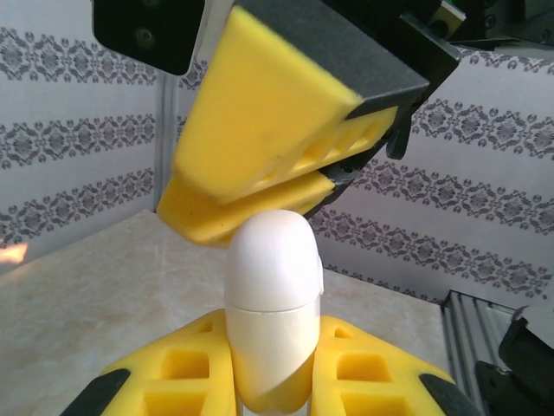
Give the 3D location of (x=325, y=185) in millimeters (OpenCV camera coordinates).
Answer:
(19, -9, 120)

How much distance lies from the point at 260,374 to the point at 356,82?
6.4cm

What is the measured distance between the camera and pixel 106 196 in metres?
0.746

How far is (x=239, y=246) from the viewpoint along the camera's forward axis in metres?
0.072

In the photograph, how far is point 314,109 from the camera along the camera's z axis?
0.069 m

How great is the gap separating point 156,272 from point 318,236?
1.210 feet

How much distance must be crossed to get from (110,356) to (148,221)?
413 mm

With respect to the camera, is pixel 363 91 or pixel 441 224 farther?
pixel 441 224

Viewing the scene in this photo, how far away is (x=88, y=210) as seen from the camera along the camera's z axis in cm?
70.6

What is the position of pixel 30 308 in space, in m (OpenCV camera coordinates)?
(-0.353, 0.143, 0.495)

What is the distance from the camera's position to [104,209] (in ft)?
2.450

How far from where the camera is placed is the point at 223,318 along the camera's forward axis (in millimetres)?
85

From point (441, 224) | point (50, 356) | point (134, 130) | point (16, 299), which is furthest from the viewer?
point (134, 130)

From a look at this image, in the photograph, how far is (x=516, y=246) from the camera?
65.0cm

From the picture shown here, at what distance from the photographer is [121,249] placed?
0.680 meters

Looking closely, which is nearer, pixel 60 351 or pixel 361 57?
pixel 361 57

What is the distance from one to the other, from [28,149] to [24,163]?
2.4 cm

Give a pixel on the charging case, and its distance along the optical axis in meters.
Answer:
(275, 287), 0.066 meters
